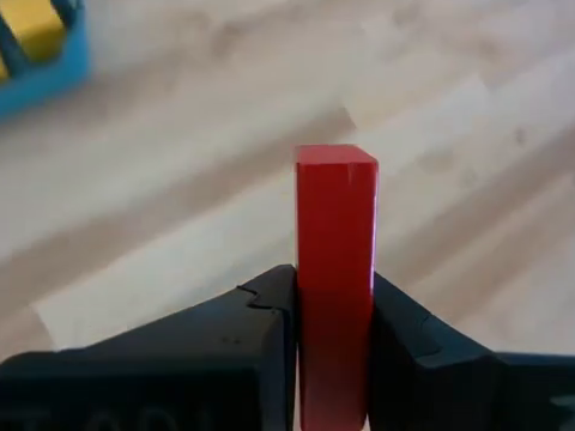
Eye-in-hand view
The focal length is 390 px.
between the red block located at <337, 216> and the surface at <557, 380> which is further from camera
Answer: red block located at <337, 216>
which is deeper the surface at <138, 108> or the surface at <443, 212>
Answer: surface at <443, 212>
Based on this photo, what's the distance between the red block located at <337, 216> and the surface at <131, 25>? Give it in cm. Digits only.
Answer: 30
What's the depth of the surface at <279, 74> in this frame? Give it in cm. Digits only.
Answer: 33
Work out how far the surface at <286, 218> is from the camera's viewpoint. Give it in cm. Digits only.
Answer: 30
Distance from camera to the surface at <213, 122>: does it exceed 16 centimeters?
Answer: Yep
